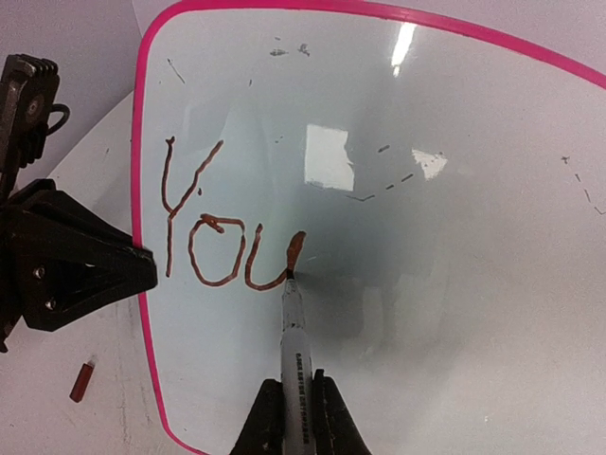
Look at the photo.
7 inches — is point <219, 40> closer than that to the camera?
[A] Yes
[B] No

[A]

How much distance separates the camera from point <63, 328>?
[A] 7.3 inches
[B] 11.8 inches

[B]

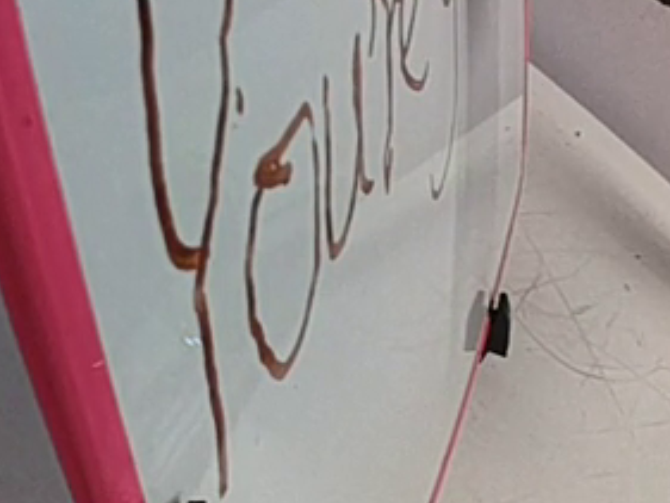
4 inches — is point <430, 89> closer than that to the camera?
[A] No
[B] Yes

[A]

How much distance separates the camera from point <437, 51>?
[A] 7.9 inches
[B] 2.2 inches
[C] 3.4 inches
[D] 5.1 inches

[A]

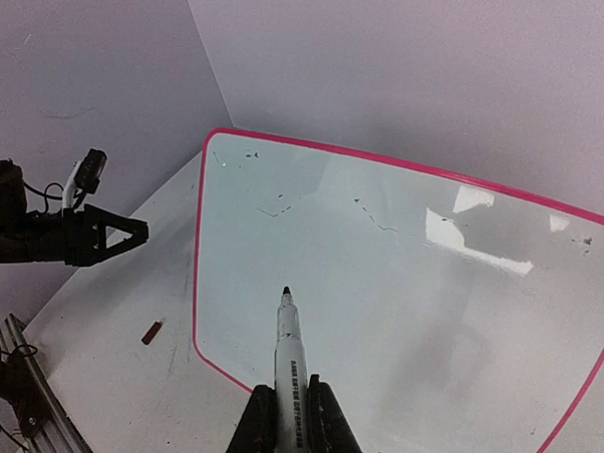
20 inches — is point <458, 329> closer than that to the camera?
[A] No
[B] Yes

[B]

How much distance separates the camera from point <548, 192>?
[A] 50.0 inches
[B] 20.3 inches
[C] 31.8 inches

[B]

